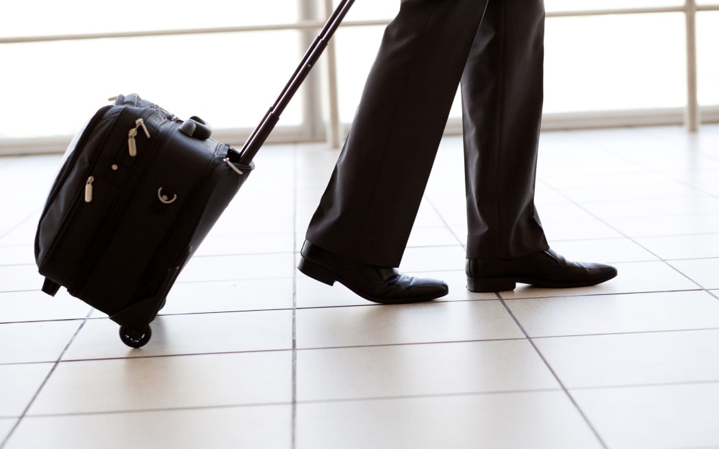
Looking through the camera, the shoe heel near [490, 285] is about 2.64m away.
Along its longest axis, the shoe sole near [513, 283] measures 0.29m.
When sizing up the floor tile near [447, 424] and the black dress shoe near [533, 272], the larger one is the floor tile.
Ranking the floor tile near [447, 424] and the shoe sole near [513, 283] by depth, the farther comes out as the shoe sole.
